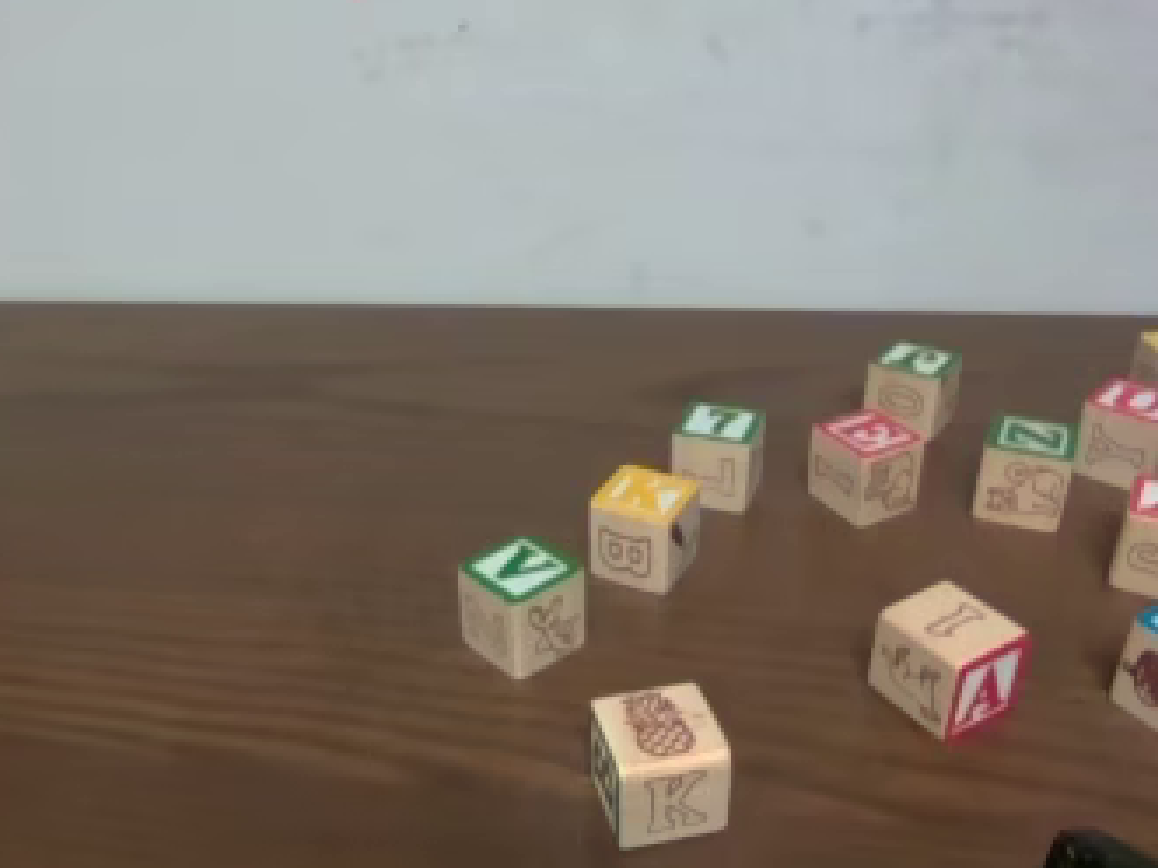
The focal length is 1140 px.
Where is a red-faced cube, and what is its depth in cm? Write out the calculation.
Location: (1131, 418)
Edges: (1116, 483), (1142, 385)
Apparent size = sqrt((1142 - 1116)^2 + (483 - 385)^2) = 101 px
True size ≈ 3.9 cm
Depth = focal length * true size / apparent size = 1140 * 3.9 / 101 = 44.0 cm
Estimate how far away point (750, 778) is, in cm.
32.4
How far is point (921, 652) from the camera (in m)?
0.323
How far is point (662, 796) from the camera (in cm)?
29.4
